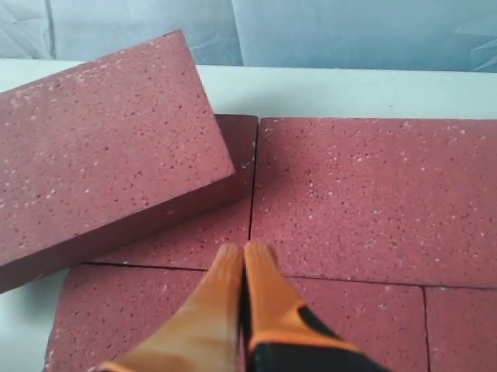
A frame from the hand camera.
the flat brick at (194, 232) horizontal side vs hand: Left
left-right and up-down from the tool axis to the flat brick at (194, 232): 3.5 cm to the left and 6.3 cm down
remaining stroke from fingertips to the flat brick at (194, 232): 13.5 cm
